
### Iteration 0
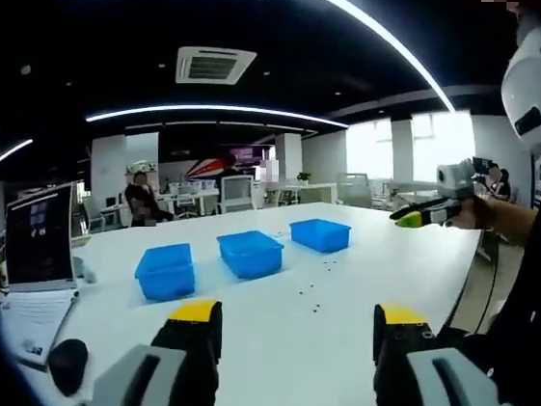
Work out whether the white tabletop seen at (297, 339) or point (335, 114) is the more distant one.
point (335, 114)
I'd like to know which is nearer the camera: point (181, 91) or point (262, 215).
point (262, 215)
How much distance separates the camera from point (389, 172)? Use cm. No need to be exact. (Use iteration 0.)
429 centimetres

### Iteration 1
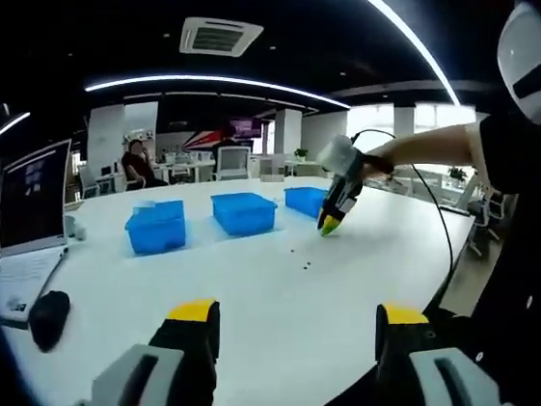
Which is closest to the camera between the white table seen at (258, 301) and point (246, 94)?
the white table seen at (258, 301)

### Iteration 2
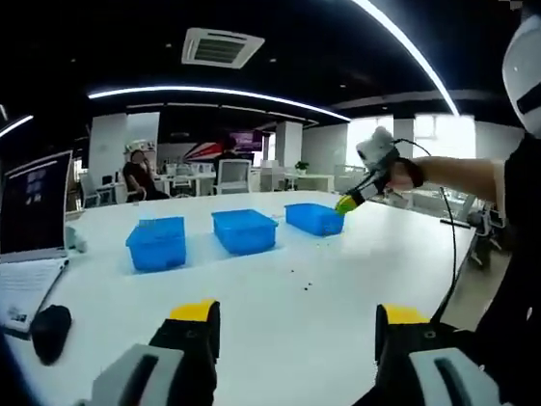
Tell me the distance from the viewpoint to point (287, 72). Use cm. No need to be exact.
294 centimetres

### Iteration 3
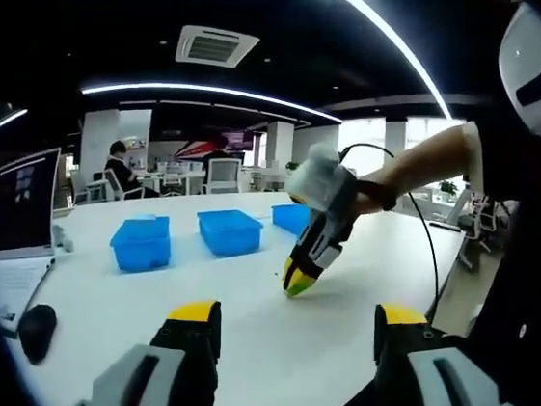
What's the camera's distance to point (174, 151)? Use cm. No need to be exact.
479 centimetres
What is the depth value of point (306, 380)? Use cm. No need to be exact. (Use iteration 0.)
15 centimetres
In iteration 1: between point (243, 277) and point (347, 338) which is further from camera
point (243, 277)
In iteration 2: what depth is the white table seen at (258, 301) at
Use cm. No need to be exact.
25 centimetres
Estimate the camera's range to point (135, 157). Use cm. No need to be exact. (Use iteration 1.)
234 centimetres
